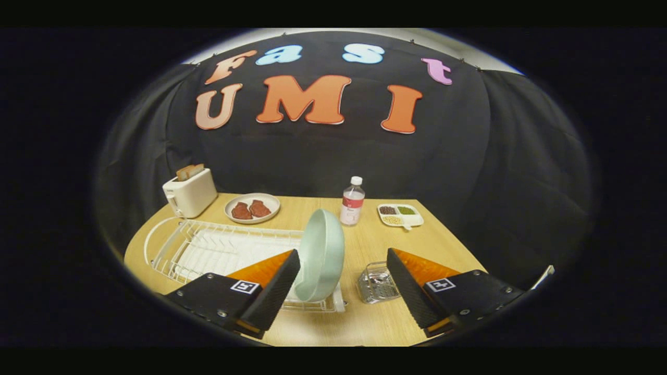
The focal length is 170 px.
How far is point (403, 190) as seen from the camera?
774mm

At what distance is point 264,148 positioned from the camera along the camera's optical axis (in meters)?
0.68

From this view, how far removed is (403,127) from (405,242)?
52.8 cm

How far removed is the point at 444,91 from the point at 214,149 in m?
1.17

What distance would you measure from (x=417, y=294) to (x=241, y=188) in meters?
0.86

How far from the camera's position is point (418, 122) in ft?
2.05

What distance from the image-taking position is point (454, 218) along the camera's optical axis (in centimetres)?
85.0

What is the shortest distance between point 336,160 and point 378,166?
0.19 metres

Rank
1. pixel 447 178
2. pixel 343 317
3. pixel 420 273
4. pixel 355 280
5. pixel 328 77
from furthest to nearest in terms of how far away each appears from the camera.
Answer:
pixel 447 178 > pixel 328 77 > pixel 355 280 > pixel 343 317 > pixel 420 273

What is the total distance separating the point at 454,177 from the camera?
73.5 cm

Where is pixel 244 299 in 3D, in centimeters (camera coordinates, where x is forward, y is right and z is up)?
(5.8, -4.5, -5.9)

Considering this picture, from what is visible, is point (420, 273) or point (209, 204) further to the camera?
point (209, 204)

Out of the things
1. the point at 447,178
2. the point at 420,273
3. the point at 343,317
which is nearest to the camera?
the point at 420,273

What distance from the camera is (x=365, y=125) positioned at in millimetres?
638

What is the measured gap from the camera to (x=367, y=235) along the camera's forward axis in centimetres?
50.5

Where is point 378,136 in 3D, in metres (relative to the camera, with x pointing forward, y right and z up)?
(0.658, 0.172, 0.275)

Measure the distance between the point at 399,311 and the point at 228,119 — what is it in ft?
3.22

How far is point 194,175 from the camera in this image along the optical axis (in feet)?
1.49

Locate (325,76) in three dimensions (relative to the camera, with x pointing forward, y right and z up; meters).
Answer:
(0.533, -0.044, 0.548)

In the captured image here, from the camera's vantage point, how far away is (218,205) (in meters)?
0.55

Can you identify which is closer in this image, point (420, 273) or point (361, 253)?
point (420, 273)

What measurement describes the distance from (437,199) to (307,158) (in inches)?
27.54

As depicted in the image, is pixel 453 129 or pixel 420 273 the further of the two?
pixel 453 129
